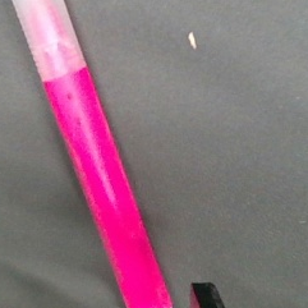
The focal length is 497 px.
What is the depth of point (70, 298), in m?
0.186
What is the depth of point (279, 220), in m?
0.172
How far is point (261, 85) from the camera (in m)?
0.160
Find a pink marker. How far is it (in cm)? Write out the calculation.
Pixel: (90, 147)
Edge pixels: (69, 155), (114, 139)
Size in pixels = √((114 - 69)² + (155 - 139)²) = 48 px
Physical size ≈ 1.5 cm
Depth = focal length × physical size / size in pixels = 497 × 1.5 / 48 = 15.5 cm
